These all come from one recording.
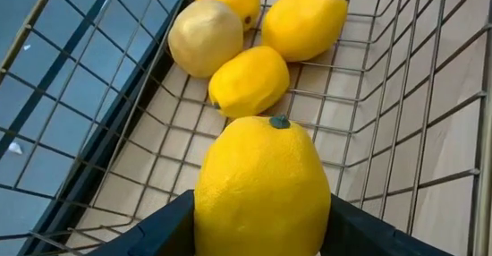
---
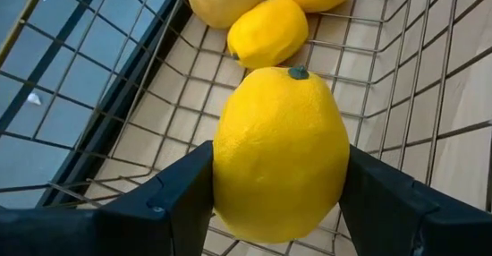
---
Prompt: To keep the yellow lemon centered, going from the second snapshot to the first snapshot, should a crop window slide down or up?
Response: down

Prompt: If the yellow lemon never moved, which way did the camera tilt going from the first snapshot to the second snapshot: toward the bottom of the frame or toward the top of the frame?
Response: toward the bottom of the frame

